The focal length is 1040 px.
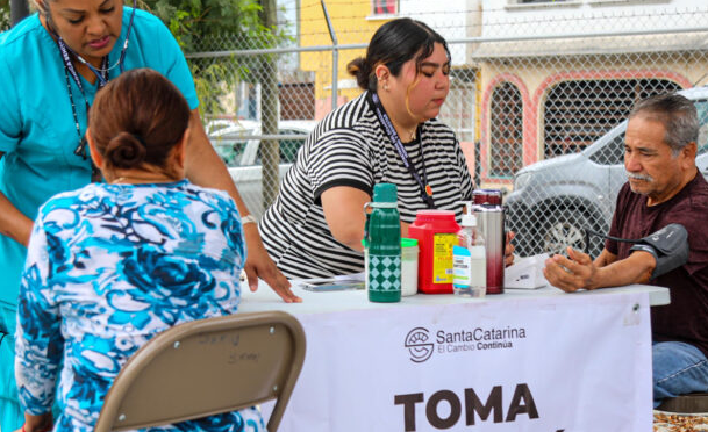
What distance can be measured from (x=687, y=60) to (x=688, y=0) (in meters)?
3.93

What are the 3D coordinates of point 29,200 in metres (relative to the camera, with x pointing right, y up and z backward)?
(-0.85, 0.04, -2.70)

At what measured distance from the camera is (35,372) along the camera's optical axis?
2.06 metres

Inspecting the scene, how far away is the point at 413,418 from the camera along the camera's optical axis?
109 inches

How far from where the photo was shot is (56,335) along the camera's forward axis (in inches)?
79.9

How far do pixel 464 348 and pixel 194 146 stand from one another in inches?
36.7

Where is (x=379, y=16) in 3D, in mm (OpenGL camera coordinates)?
(605, 4734, -24737)

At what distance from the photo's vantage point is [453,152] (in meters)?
3.76

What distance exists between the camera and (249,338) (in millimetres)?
2032

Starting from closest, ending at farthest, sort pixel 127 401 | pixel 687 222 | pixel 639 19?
pixel 127 401 < pixel 687 222 < pixel 639 19

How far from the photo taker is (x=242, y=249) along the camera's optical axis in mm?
2115

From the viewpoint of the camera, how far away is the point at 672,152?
11.1 ft

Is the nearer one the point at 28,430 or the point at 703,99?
the point at 28,430

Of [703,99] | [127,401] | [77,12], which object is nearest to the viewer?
[127,401]

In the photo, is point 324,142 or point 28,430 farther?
point 324,142

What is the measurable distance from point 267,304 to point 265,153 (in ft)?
25.1

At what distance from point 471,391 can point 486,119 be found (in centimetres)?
1459

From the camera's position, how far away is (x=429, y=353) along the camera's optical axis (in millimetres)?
2768

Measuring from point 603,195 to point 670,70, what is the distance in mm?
9987

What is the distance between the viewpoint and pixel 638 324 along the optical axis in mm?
3046

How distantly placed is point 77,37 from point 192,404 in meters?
1.08

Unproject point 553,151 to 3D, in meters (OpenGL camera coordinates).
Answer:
(2.50, 0.81, -13.10)

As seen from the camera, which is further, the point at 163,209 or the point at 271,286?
the point at 271,286
